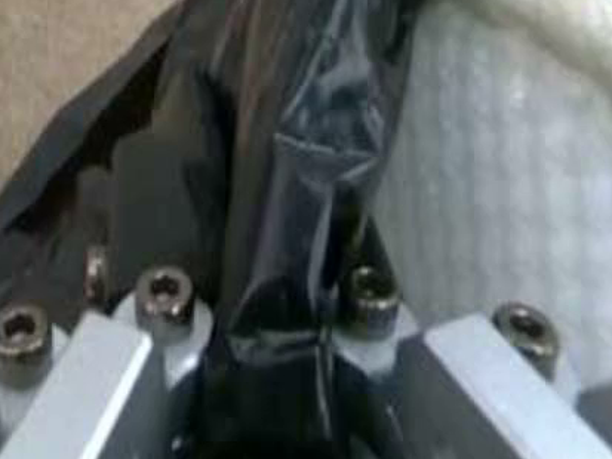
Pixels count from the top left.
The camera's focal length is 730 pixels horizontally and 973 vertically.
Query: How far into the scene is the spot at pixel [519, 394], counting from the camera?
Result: Its depth is about 3.2 inches.
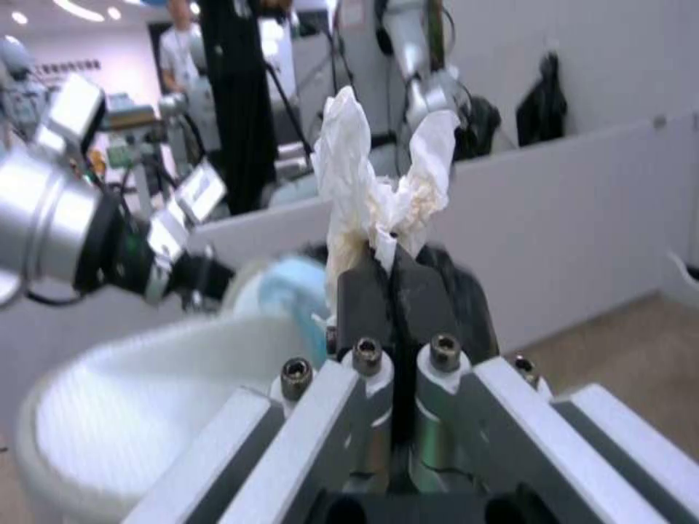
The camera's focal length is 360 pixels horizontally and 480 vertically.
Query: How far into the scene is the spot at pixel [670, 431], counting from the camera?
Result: Its depth is about 27.7 inches.
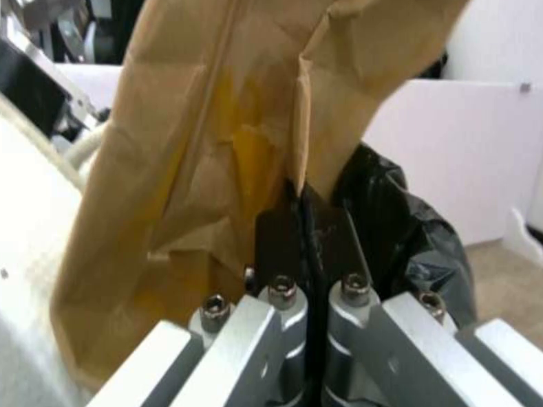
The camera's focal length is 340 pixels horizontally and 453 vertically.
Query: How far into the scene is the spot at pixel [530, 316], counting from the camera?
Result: Its depth is about 33.2 inches.
